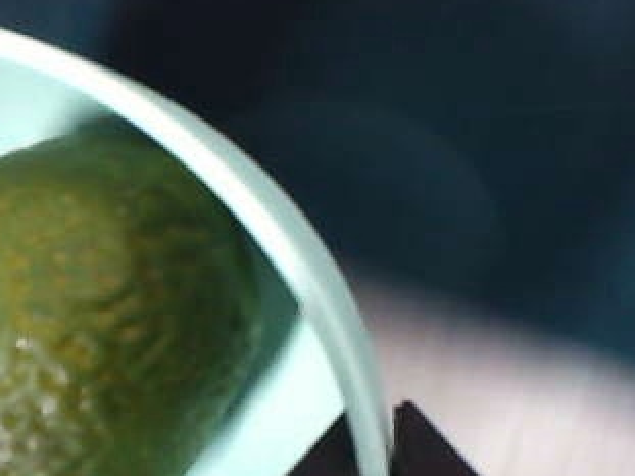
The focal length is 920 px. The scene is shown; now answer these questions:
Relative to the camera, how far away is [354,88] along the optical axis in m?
0.192

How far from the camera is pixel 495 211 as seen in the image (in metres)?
0.187

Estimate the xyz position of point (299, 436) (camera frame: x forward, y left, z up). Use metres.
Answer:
(0.146, 0.003, -0.031)

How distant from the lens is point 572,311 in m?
0.185

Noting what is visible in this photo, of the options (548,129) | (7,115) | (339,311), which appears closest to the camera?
(339,311)

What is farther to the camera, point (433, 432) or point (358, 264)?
point (358, 264)

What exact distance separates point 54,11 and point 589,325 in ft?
0.439

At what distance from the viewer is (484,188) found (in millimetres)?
187

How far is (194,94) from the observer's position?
0.201 metres

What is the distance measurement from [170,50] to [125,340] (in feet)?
0.318

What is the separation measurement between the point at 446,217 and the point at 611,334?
4.1cm

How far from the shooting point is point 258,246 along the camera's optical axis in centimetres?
14.4

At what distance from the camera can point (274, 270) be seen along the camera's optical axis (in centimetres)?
14.5

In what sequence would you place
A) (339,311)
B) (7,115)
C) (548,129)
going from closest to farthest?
(339,311) → (7,115) → (548,129)

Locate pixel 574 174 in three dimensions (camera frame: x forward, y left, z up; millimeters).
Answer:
(182, -52, 13)

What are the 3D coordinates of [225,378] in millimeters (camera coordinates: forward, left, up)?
(135, 13, -20)

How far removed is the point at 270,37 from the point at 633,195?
82mm

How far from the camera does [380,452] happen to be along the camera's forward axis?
0.100 metres

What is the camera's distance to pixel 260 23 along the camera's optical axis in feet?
0.641

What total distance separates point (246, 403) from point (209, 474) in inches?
0.56

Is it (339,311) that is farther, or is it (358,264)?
(358,264)

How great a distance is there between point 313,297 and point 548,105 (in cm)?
9.9
